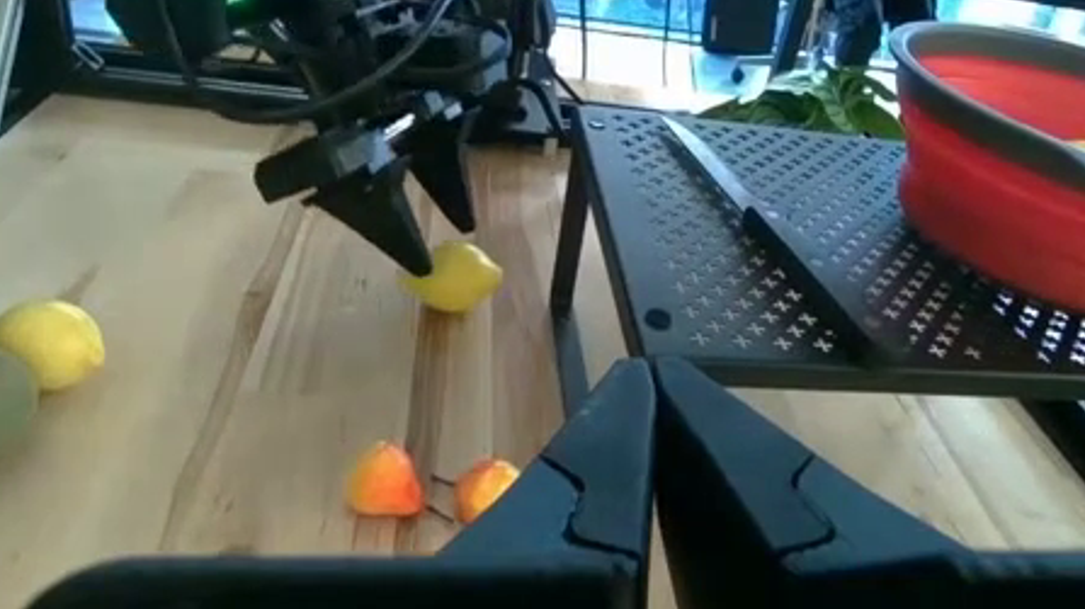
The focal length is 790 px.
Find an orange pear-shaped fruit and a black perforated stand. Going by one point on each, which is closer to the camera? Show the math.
Orange pear-shaped fruit: pixel (384, 491), depth ≈ 34.7 cm
Black perforated stand: pixel (712, 306), depth ≈ 30.2 cm
Comparison: 30.2 < 34.7
Closer to the camera: black perforated stand
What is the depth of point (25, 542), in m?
0.317
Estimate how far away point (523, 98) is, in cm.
71.1
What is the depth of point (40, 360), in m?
0.365
